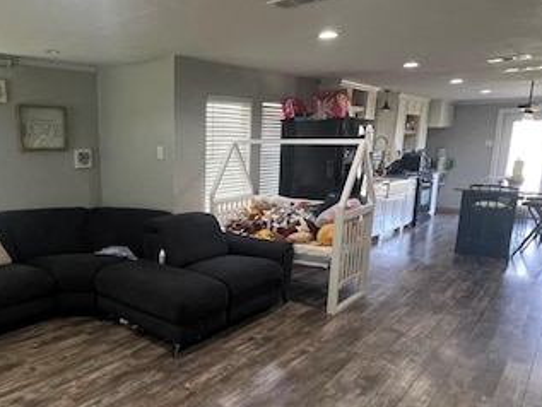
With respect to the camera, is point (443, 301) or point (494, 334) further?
point (443, 301)

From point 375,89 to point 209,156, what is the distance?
3.77m

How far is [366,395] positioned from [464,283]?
9.45 ft

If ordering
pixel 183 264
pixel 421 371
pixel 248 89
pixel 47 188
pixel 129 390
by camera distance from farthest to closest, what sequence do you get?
pixel 248 89 → pixel 47 188 → pixel 183 264 → pixel 421 371 → pixel 129 390

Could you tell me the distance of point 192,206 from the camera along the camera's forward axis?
15.5ft

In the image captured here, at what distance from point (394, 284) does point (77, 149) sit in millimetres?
3826

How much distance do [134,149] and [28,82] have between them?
4.14 feet

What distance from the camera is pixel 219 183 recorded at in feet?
15.7

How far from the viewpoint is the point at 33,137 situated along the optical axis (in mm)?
4150

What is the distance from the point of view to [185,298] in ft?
9.48

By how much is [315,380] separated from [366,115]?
5486 millimetres

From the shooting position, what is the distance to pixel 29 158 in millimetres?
4147

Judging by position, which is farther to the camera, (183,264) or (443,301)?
(443,301)

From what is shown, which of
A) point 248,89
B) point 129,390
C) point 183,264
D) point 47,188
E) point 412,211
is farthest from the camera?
point 412,211

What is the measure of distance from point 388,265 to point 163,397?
153 inches

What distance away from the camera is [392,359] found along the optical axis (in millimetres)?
3179

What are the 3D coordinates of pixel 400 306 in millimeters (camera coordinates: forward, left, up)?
(4276, -1150, -1003)

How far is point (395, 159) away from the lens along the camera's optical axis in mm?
8407

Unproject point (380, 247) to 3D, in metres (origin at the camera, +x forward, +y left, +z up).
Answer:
(6.62, -1.48, -0.68)

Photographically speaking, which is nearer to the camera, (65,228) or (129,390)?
(129,390)

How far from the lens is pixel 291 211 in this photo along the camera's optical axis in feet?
15.6

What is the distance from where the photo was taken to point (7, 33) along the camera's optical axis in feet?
9.99

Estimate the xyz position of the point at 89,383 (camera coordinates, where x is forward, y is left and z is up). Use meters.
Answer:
(2.46, 1.16, -1.16)
